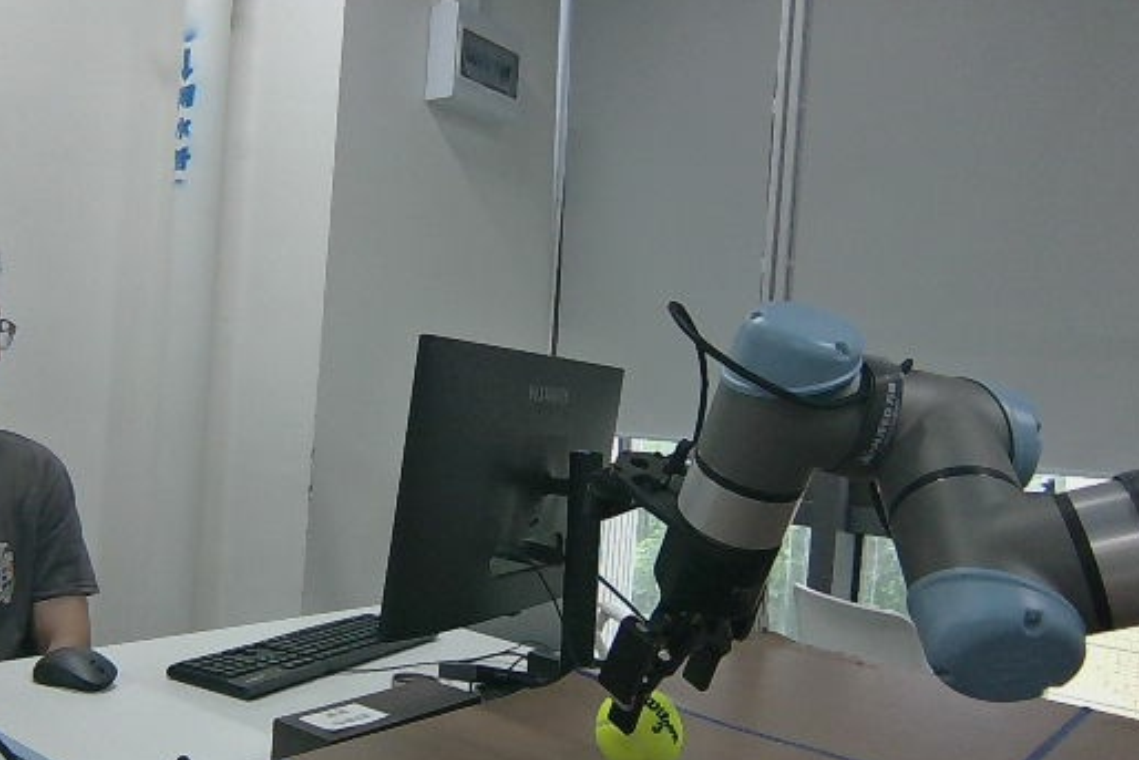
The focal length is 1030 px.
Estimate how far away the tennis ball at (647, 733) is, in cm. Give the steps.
Actual size ≈ 6.8 cm
Edges: (597, 733), (683, 733)
Apparent size = 683 − 597 = 86 px
Distance from the camera = focal length × actual size ÷ apparent size = 1030 × 6.8 ÷ 86 = 81.4 cm
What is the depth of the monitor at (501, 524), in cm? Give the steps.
Actual size ≈ 31.4 cm
Edges: (488, 619), (525, 353)
Apparent size = √((525 − 488)² + (619 − 353)²) = 269 px
Distance from the camera = focal length × actual size ÷ apparent size = 1030 × 31.4 ÷ 269 = 120.2 cm
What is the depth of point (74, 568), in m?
1.499
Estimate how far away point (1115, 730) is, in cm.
103.3
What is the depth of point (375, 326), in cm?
254.7
